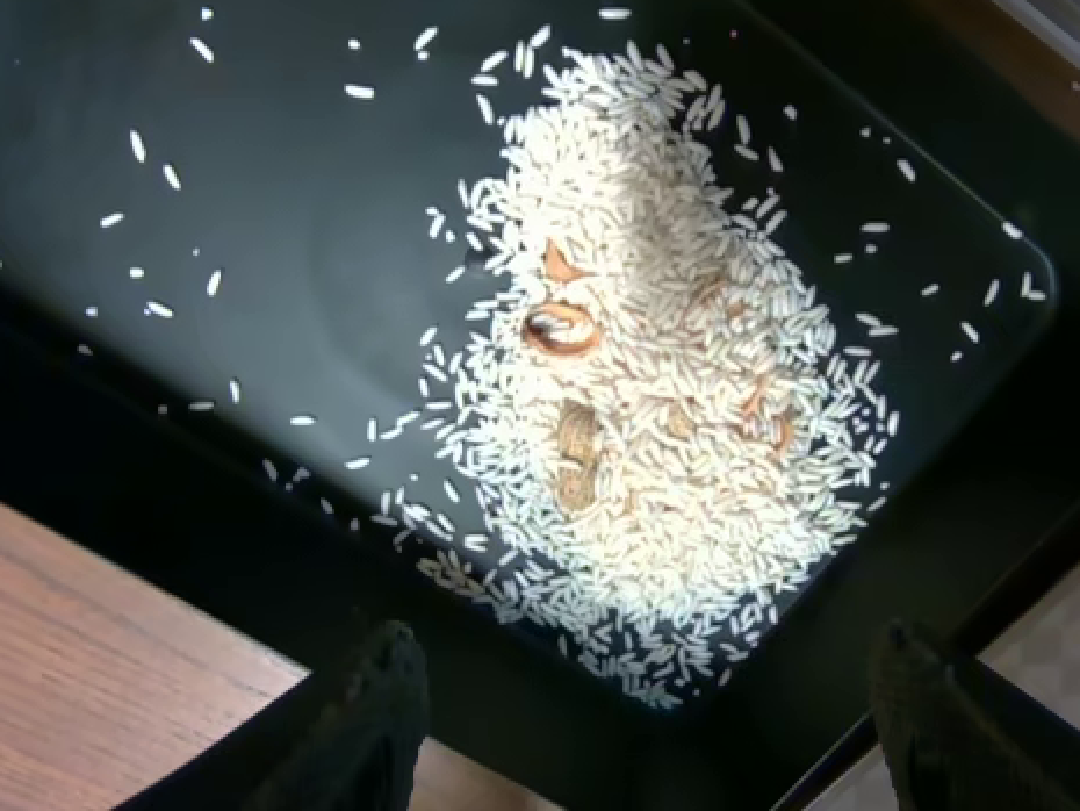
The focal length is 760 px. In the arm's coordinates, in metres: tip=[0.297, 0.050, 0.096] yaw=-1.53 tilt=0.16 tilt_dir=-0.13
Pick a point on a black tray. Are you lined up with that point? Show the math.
Black tray: at (70, 68)
Where the gripper would land: (629, 412)
Error right in the picture ~ -0.126 m
Error up in the picture ~ 0.081 m
Picture right, in the arm's axes = (cos(yaw), sin(yaw)) = (cos(-1.53), sin(-1.53)) = (0.041, -0.999)
Picture up, in the arm's axes = (-sin(yaw), cos(yaw)) = (0.999, 0.041)
Move = error right * picture right + error up * picture up = -0.126 * (0.041, -0.999) + 0.081 * (0.999, 0.041) = (0.076, 0.129) m
Goal = tip + move = (0.297, 0.050) + (0.076, 0.129) = (0.373, 0.179) m
Length of the move = sqrt(0.076**2 + 0.129**2) = 0.150 m
Lined up (within 0.02 m)? 0.150 >= 0.02, so no
